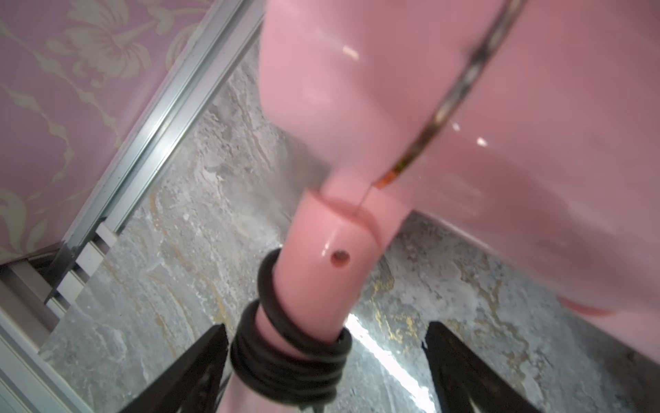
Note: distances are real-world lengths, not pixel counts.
Question: How much distance lies between pixel column 151, row 401 and pixel column 160, row 106, point to point? Reply in plain English.
Answer: My estimate is 14cm.

Question: How much distance lies between pixel column 278, row 264 and pixel column 261, row 356, point to point? Reply in plain English.
Answer: My estimate is 3cm.

Question: How much distance lies between pixel column 313, row 371 and pixel column 260, row 271, point to point? Reply in plain English.
Answer: My estimate is 4cm.

